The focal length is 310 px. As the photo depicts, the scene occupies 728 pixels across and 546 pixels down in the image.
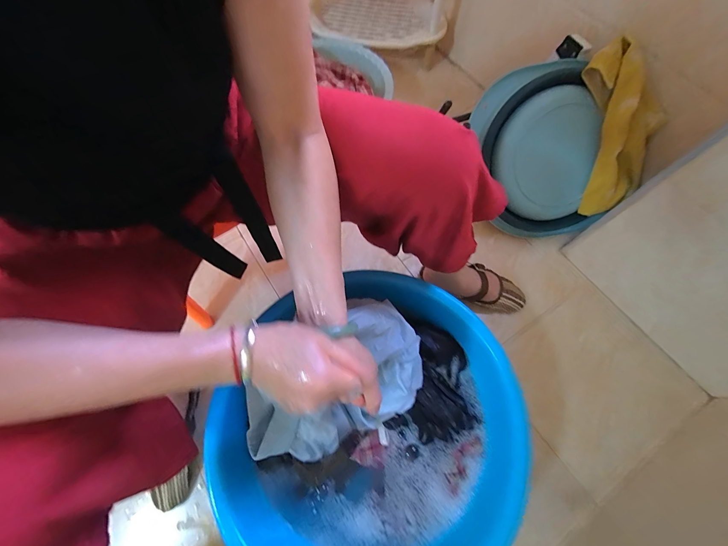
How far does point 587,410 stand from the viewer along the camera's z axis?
0.658 m

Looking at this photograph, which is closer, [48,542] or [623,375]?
[48,542]

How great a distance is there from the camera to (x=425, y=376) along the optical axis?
58.1cm

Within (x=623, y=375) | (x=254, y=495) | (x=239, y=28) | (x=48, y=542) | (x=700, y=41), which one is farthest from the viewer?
(x=623, y=375)

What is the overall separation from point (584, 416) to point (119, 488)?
798mm

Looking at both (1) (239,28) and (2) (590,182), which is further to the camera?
(2) (590,182)

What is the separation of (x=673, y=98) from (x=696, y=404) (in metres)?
0.630

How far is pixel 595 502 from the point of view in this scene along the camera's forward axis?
56.8cm

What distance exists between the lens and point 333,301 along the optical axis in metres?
0.327

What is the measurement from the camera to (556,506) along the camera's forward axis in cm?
62.2

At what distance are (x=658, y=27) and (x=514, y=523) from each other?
971 mm

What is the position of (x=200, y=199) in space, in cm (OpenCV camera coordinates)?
(-20.2, -9.1, 37.9)

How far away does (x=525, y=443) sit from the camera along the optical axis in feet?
1.544

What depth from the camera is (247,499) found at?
1.556 ft

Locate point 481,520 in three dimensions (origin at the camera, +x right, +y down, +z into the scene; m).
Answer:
(0.186, 0.390, 0.485)

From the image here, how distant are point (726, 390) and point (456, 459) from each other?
0.569m

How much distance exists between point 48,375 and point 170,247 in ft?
0.852

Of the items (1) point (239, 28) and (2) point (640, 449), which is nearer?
(1) point (239, 28)

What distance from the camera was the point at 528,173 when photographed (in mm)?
695

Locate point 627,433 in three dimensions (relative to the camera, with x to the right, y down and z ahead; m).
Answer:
(0.537, 0.327, 0.626)

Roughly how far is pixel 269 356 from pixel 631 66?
811mm

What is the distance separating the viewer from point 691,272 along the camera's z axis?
1.911 ft

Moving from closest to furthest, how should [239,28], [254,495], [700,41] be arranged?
1. [239,28]
2. [254,495]
3. [700,41]
